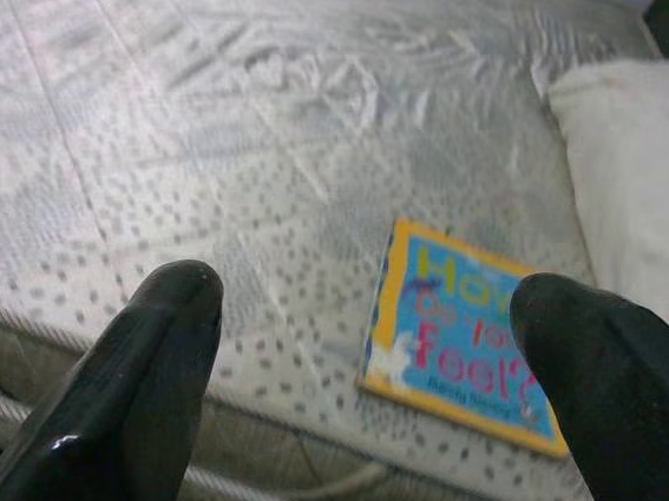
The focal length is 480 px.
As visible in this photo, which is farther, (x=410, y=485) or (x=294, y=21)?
(x=294, y=21)

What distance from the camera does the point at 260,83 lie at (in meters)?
0.590

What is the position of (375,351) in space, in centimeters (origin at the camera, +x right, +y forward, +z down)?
(3.2, 35.8, 7.7)

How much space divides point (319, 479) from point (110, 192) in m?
0.290

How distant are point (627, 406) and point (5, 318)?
36.4 cm

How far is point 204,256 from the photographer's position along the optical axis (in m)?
0.391

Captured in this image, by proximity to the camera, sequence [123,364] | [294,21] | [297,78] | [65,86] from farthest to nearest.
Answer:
[294,21] > [297,78] > [65,86] > [123,364]

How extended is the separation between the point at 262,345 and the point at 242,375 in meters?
0.027

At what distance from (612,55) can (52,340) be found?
1141mm

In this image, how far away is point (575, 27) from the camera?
1071mm

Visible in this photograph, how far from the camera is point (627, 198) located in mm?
459

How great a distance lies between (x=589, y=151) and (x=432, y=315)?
32.9cm

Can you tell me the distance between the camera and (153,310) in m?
0.075

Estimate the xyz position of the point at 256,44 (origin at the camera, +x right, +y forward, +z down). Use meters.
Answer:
(-0.105, 0.656, -0.279)

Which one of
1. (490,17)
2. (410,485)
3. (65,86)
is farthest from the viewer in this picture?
(490,17)

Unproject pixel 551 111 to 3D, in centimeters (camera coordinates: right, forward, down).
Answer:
(32.9, 71.8, -21.0)

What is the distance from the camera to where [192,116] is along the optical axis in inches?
20.18

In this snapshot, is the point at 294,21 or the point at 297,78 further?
the point at 294,21

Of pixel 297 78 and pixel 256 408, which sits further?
pixel 297 78

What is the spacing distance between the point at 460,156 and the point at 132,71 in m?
0.396

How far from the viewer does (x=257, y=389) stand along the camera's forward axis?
1.072 feet

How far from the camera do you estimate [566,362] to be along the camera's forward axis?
3.26 inches

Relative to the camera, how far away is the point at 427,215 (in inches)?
19.69
